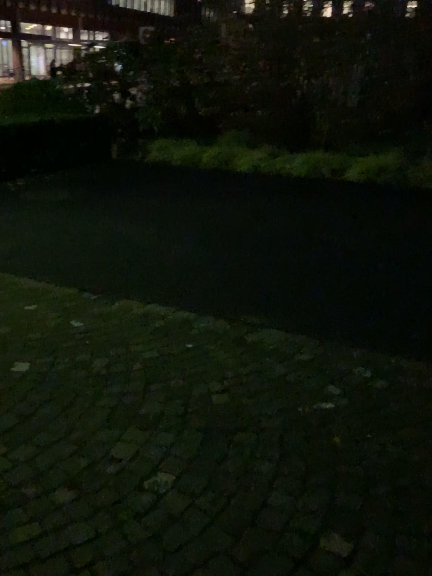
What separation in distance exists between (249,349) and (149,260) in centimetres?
169

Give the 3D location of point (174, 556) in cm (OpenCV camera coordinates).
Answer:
(-13, 81, 176)

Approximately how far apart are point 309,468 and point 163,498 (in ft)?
1.87

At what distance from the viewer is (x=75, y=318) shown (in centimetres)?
344

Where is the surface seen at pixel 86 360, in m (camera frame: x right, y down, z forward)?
(-0.65, 0.36, 2.95)

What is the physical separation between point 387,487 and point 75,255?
3.22m

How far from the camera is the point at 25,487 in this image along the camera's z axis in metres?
2.03

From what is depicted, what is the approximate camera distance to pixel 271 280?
4.29 meters

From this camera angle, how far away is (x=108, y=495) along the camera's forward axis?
2.00 m

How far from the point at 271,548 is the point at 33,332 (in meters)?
1.93

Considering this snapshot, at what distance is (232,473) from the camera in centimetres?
214

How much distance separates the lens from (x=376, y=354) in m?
3.19

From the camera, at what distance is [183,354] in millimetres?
3062

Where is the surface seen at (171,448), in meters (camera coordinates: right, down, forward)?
(-0.17, 0.63, 2.28)

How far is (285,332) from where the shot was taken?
3419 mm

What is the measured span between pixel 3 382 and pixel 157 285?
1562 mm

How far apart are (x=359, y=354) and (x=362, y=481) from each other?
1.13m

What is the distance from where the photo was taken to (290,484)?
2.10 meters
